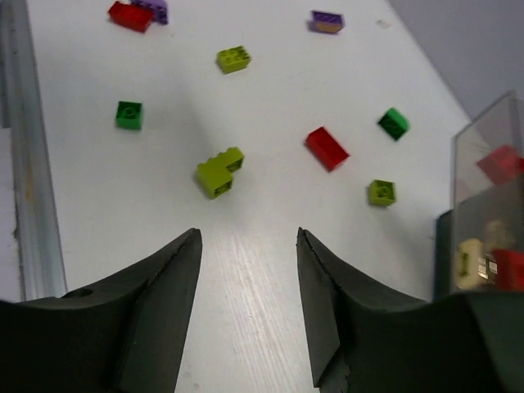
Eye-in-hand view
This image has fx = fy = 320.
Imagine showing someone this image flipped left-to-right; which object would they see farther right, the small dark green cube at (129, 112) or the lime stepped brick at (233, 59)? the small dark green cube
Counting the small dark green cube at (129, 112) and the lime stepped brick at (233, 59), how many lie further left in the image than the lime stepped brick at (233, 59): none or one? one
